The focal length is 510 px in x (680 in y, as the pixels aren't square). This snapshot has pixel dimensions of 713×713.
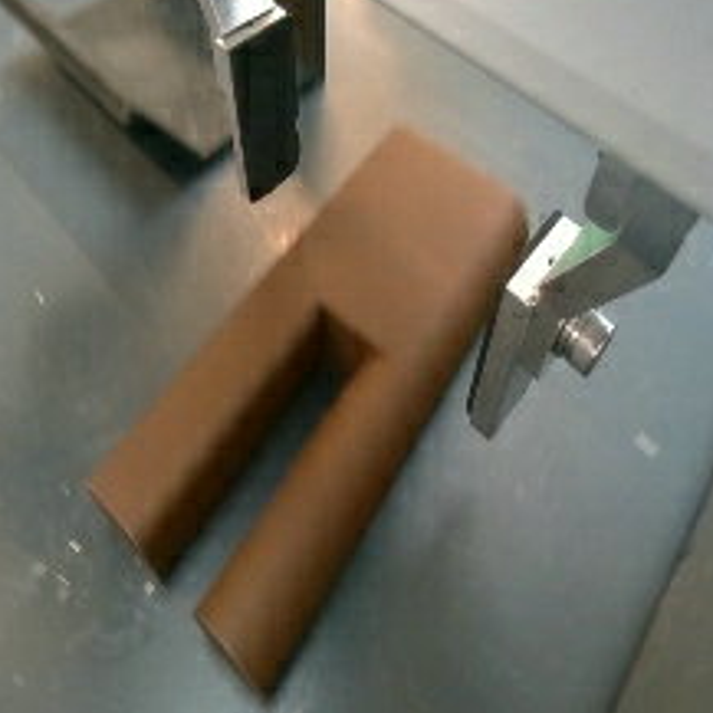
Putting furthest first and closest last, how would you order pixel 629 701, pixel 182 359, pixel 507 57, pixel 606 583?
pixel 182 359, pixel 606 583, pixel 629 701, pixel 507 57

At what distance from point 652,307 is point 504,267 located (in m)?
0.066

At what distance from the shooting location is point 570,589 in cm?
14.9

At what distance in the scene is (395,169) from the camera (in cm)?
19.3

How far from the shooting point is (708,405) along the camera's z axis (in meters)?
0.181

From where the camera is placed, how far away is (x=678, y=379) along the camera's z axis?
0.185 m

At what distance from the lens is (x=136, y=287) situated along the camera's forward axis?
192 millimetres

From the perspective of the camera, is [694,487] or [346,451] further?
[694,487]

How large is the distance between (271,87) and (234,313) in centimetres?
5.1

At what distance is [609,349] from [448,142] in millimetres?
102

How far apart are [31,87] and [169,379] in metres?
0.158

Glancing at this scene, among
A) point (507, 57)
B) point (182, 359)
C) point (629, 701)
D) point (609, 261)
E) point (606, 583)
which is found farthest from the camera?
point (182, 359)

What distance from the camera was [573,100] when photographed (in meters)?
0.070

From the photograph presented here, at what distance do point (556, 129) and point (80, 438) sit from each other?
22.9cm

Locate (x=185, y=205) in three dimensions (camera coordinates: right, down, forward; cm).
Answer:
(-7.2, -4.7, 21.3)

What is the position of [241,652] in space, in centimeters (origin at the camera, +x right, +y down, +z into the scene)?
(-2.6, 5.1, 11.6)

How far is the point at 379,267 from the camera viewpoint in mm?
170

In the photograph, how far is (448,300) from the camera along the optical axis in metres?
0.166

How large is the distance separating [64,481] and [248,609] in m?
0.077

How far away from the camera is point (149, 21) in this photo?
0.263m

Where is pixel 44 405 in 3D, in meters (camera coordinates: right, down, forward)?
(-0.104, 0.012, 0.167)

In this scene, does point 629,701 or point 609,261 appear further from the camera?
point 629,701

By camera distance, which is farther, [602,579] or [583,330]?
[602,579]
